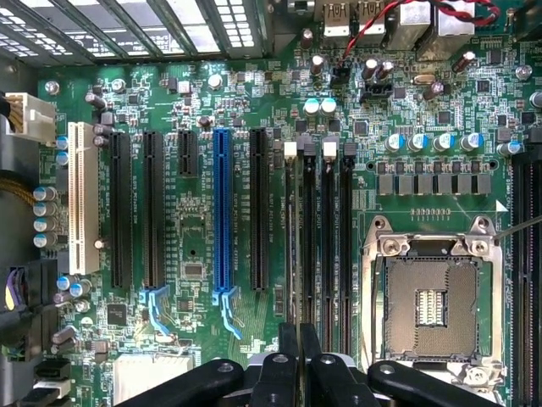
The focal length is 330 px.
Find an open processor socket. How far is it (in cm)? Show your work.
Location: (428, 305)
Endpoints: (361, 309), (501, 308)
Span in the image = √((501 - 361)² + (309 - 308)²) = 140 px
Real span ≈ 7.7 cm
Depth = focal length × real span / span in the image = 330 × 7.7 / 140 = 18.1 cm
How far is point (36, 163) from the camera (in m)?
0.20
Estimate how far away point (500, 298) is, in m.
0.18
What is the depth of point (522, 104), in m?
0.18
